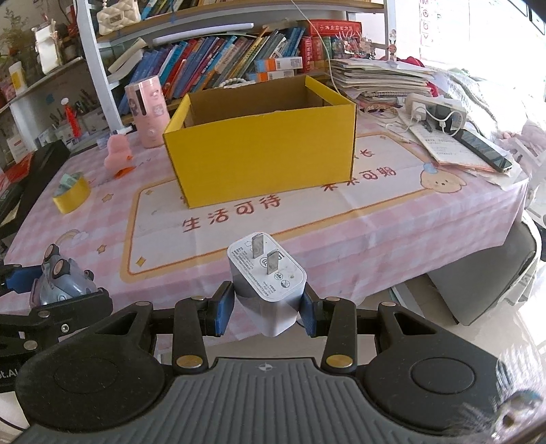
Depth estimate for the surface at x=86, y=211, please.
15.5 inches
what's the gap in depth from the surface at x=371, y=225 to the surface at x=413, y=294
25.9 inches
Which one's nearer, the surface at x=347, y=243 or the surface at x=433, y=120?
The surface at x=347, y=243
